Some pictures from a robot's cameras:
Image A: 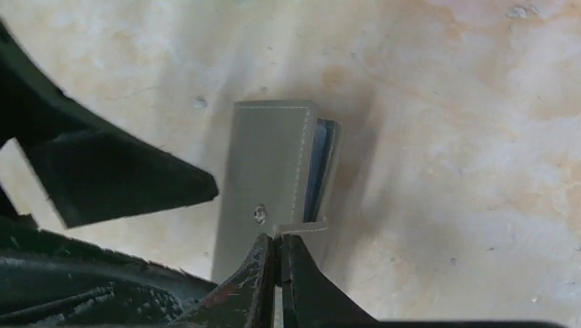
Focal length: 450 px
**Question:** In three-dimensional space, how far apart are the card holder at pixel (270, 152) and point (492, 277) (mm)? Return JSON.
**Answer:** {"result_mm": 111}

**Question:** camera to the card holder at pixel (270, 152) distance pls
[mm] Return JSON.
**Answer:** {"result_mm": 197}

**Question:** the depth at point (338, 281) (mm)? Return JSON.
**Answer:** {"result_mm": 224}

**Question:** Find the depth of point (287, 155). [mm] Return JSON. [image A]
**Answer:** {"result_mm": 188}

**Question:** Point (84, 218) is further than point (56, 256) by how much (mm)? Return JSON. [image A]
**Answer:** {"result_mm": 88}

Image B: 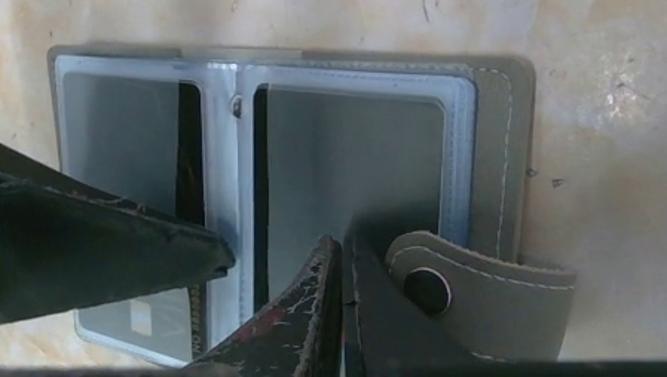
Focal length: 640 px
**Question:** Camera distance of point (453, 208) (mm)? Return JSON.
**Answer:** {"result_mm": 142}

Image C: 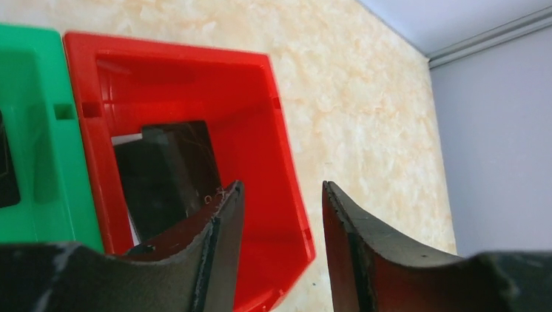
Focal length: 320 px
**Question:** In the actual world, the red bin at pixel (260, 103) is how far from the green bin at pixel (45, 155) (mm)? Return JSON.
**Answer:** {"result_mm": 124}

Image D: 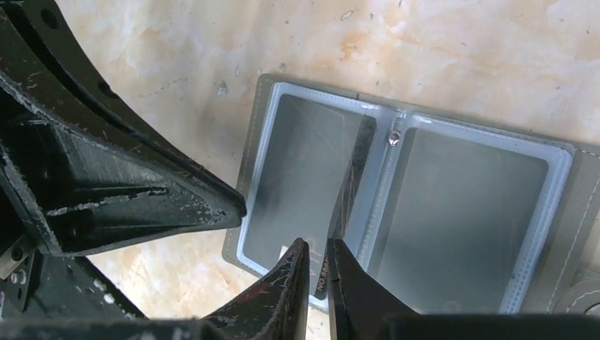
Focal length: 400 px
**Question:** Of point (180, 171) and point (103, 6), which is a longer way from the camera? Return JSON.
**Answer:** {"result": "point (103, 6)"}

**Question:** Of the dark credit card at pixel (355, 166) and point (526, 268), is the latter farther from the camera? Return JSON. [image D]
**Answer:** {"result": false}

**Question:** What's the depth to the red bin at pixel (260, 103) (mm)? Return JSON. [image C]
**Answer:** {"result_mm": 218}

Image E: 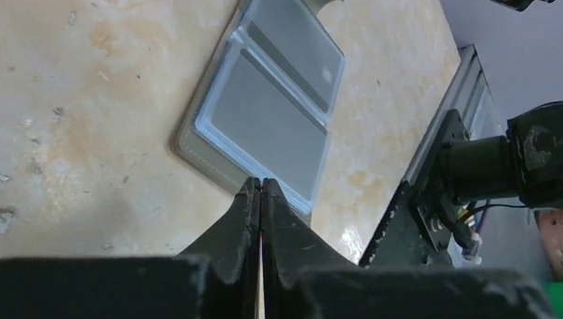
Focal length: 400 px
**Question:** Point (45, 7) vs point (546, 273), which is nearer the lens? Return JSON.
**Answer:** {"result": "point (45, 7)"}

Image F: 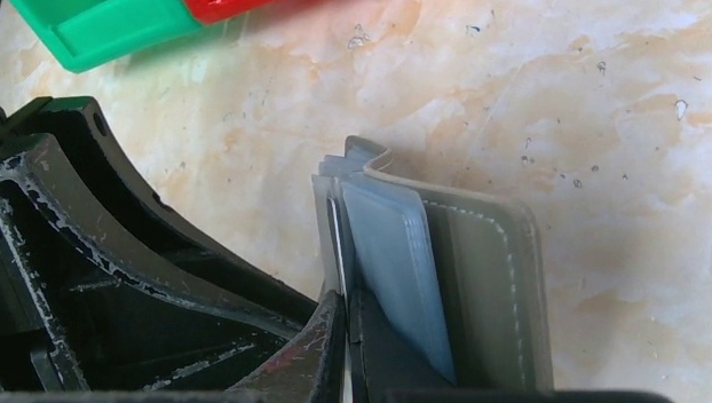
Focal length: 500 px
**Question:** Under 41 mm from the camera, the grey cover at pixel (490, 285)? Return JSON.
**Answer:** {"result": false}

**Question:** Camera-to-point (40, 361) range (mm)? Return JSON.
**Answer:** {"result_mm": 127}

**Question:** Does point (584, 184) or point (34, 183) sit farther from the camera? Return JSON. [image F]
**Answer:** {"result": "point (584, 184)"}

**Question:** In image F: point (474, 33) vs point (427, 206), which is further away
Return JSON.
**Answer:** {"result": "point (474, 33)"}

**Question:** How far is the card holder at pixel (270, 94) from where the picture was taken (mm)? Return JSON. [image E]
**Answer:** {"result_mm": 234}

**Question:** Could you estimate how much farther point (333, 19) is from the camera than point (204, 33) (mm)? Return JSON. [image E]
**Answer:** {"result_mm": 113}

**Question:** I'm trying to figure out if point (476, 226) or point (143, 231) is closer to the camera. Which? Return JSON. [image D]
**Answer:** {"result": "point (476, 226)"}

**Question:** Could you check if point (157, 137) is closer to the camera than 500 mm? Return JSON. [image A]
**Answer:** {"result": true}

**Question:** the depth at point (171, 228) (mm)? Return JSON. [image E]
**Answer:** {"result_mm": 184}

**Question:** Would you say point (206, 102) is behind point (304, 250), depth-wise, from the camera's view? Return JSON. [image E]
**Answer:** {"result": true}

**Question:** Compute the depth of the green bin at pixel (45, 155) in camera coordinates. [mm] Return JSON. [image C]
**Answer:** {"result_mm": 139}

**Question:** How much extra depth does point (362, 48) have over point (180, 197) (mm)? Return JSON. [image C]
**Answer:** {"result_mm": 241}

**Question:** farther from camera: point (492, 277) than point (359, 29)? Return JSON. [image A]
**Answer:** {"result": false}

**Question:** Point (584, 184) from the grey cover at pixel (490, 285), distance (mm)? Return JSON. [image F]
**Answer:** {"result_mm": 106}

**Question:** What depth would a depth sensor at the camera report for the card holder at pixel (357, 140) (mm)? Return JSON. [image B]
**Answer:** {"result_mm": 152}

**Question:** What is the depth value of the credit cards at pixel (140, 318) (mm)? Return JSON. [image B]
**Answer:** {"result_mm": 212}

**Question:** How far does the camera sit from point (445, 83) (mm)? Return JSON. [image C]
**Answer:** {"result_mm": 704}

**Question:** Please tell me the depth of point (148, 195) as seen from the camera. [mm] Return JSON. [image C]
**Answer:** {"result_mm": 221}

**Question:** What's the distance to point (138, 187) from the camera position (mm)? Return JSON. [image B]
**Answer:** {"result_mm": 199}

